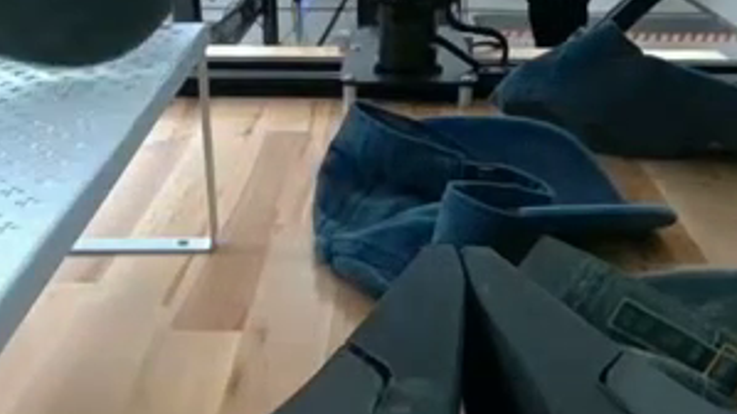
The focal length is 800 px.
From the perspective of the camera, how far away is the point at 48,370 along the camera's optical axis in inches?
15.54

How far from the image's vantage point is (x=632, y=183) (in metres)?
0.605

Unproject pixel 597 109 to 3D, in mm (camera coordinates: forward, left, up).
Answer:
(657, -192, 81)

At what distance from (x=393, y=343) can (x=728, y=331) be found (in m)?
0.367

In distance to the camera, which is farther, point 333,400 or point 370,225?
point 370,225

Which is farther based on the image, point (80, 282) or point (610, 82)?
point (610, 82)

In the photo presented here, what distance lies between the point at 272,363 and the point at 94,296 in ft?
0.394

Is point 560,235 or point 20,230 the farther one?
point 560,235

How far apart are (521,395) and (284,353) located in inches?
13.67

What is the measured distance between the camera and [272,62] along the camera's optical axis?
2.787ft

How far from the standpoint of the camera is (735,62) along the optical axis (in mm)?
811

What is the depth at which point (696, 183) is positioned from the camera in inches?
23.91

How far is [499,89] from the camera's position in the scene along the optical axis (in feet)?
2.294

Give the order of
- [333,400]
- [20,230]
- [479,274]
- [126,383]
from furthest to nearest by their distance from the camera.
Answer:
[126,383] > [20,230] > [479,274] > [333,400]

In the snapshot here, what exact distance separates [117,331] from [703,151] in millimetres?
479

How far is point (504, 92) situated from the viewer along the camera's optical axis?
69.6 cm

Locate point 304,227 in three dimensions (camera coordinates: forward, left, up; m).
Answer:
(0.536, 0.042, -0.013)

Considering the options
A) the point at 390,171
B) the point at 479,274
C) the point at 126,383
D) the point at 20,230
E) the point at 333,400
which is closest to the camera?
the point at 333,400

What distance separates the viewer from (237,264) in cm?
48.9

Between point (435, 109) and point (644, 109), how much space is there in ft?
0.606

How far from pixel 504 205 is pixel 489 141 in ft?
0.388

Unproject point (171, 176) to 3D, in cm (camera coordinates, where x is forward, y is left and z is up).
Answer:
(59.9, 14.6, 2.4)

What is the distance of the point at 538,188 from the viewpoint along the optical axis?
0.518 metres
